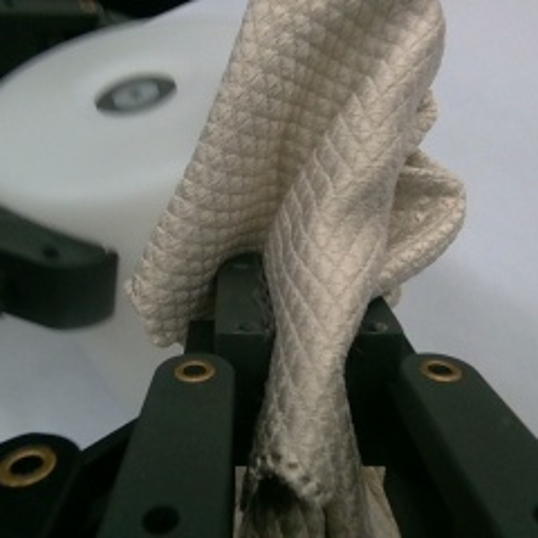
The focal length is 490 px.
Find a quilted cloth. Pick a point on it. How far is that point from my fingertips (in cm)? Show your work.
Where the fingertips would meet: at (286, 297), depth: about 11.2 cm
Quilted cloth: at (312, 189), depth: about 8.3 cm
Ahead = object depth - fingertip depth = 8.3 - 11.2 = -2.9 cm
Right of the fingertips: about 0.2 cm
Down from the fingertips: about -2.0 cm
Straight-line distance = sqrt(ahead^2 + right^2 + down^2) = sqrt((-2.9)^2 + 0.2^2 + (-2.0)^2) = 3.5 cm
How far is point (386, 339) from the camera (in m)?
0.08
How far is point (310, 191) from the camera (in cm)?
8.3
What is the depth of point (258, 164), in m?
0.08
